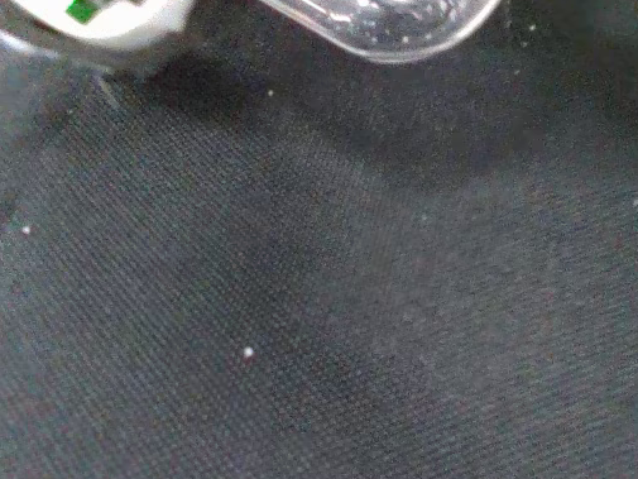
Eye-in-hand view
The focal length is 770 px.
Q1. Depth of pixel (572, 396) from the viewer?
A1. approximately 9.1 cm

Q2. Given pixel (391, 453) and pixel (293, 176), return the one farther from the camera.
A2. pixel (293, 176)

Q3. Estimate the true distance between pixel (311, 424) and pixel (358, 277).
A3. approximately 2.0 cm

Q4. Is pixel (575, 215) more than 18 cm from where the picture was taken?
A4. no

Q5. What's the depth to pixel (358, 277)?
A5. approximately 10.1 cm

